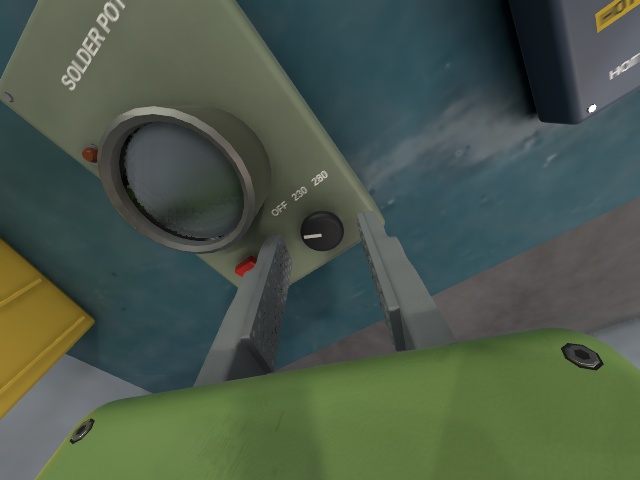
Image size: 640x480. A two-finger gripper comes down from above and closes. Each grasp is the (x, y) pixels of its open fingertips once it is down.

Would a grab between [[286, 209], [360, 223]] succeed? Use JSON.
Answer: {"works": true}

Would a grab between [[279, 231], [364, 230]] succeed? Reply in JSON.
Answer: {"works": true}

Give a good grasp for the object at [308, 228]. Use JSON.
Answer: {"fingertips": [[286, 223], [357, 222]]}

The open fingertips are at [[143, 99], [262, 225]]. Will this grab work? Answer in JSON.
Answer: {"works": true}

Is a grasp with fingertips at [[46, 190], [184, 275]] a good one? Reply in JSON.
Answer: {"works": false, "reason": "misses"}

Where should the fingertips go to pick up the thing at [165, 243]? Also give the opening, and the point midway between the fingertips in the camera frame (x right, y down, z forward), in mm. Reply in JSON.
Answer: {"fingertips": [[148, 90], [257, 232]], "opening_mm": 90, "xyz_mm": [-63, -39, 132]}

